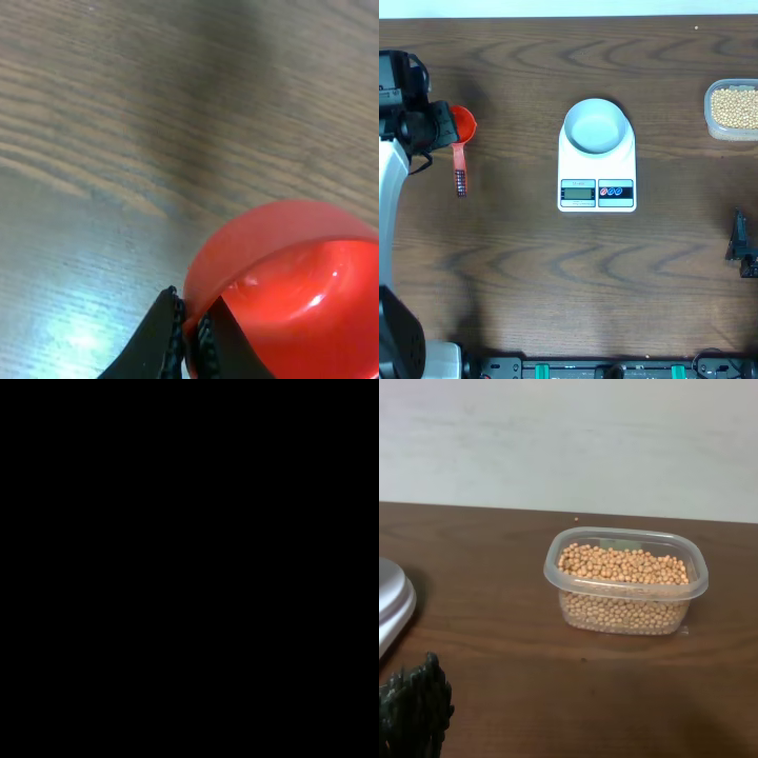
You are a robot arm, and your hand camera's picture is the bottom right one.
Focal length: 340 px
Query: How far does the camera sit from pixel (397, 431)?
Result: 22.6 inches.
Query: Work out how far the plain pale wall seen at (613, 442) is from the camera's viewpoint.
Result: 21.8 inches.
Query: Report the depth value at pixel (425, 436).
Result: 22.6 inches.
Query: Judging from the image, how far is pixel (553, 579) from the plain pale wall seen at (613, 442)?
Result: 13.0 inches.
Query: How much farther from the camera is pixel (517, 475) than pixel (437, 617)?
Result: 8.5 inches.
Query: which is deeper pixel (531, 508) or pixel (680, 580)
Result: Pixel (531, 508).
Query: Give me the direct distance from pixel (397, 431) to pixel (531, 508).
Result: 9.4 inches.
